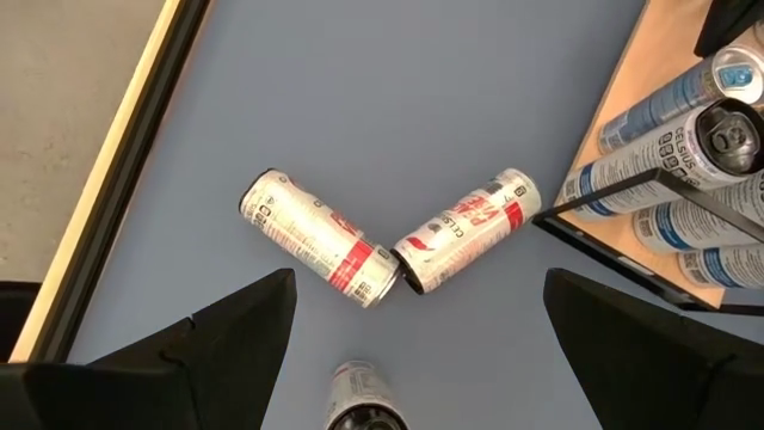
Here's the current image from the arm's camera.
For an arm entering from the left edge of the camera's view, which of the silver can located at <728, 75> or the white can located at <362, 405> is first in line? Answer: The white can
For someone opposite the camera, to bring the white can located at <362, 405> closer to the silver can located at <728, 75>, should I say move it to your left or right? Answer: Left
